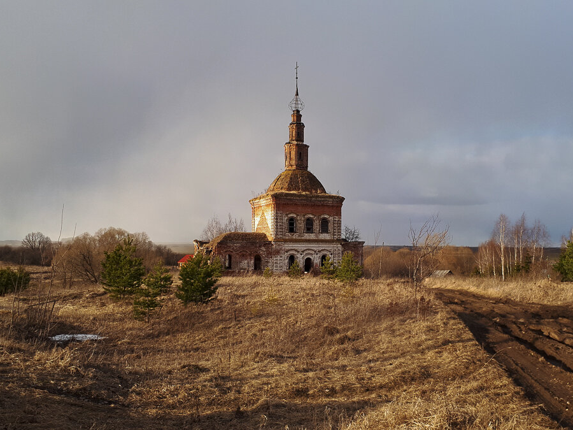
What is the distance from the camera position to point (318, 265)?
30619mm

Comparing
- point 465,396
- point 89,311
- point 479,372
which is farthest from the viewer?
point 89,311

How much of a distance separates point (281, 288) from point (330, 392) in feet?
45.9

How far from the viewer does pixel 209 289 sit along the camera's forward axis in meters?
16.9

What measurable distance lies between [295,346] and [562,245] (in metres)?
39.8

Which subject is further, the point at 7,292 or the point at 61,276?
the point at 61,276

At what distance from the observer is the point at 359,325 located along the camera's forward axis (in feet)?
44.2

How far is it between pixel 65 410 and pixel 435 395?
5.54 metres

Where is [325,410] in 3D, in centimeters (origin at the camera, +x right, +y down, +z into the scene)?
(60, 302, 666)

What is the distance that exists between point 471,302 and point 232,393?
1688 cm

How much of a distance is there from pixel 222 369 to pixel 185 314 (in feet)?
22.9

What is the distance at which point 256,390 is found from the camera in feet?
25.8

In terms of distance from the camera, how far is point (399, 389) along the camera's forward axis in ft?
25.2

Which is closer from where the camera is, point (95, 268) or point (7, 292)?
point (7, 292)

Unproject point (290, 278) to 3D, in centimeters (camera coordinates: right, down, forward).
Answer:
(24, 387, 2648)

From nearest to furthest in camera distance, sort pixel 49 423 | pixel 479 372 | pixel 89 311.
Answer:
1. pixel 49 423
2. pixel 479 372
3. pixel 89 311

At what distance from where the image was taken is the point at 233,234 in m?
29.3

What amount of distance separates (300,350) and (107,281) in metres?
10.9

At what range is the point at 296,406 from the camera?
7.04 metres

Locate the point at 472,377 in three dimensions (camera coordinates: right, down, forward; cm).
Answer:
(358, 312, 811)

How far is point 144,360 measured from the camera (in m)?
10.2

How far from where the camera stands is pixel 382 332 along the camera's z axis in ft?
41.2

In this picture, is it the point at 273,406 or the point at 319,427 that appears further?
the point at 273,406
